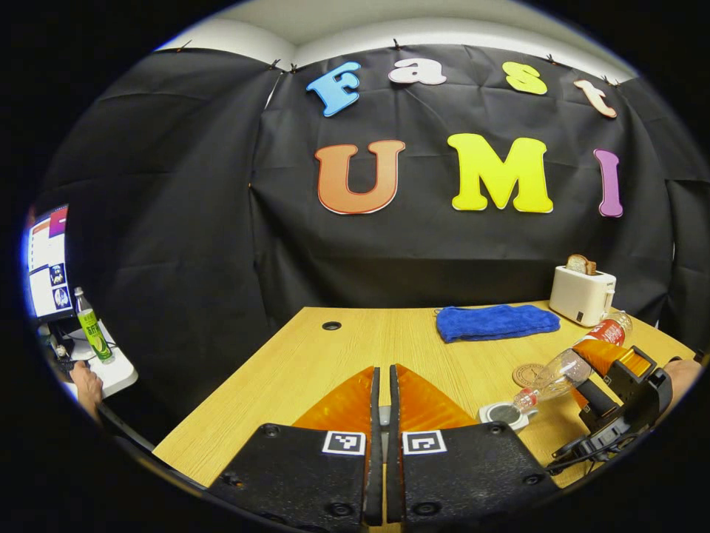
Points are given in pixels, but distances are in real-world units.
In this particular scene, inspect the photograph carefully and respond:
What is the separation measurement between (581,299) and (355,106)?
3.525 ft

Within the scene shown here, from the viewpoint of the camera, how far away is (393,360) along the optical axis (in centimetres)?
44.1

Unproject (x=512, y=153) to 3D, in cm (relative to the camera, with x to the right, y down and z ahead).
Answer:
(49.1, -42.4, 55.5)

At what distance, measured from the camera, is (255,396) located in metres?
0.31

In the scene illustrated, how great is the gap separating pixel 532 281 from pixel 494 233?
230mm

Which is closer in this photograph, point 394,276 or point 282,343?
point 282,343

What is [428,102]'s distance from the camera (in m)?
0.63

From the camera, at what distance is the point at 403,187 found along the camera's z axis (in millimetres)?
701

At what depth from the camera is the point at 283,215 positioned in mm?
805

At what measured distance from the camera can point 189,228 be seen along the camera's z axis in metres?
0.61

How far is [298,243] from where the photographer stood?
0.81 meters

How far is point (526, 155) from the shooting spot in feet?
1.76

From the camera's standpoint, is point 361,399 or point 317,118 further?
point 317,118

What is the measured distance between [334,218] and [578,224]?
0.84 metres

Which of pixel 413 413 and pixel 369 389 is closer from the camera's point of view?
pixel 413 413

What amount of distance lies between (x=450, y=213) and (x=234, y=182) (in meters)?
0.76

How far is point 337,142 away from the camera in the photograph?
2.507ft

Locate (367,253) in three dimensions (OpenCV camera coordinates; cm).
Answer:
(4.0, -4.6, 74.1)

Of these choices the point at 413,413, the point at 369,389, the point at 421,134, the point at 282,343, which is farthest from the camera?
the point at 421,134

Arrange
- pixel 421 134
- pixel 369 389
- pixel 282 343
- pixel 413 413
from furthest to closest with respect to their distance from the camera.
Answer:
pixel 421 134 → pixel 282 343 → pixel 369 389 → pixel 413 413

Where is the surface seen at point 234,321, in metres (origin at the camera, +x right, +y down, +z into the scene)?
(-0.437, 0.216, 0.747)

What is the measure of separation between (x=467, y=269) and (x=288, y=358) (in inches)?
22.46

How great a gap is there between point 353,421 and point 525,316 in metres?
0.62
